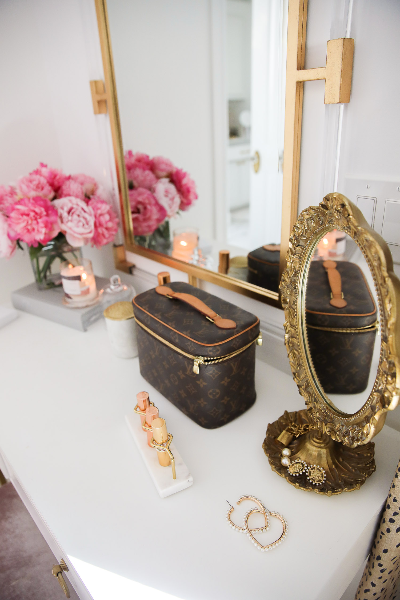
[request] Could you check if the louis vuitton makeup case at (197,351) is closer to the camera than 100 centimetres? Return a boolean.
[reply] True
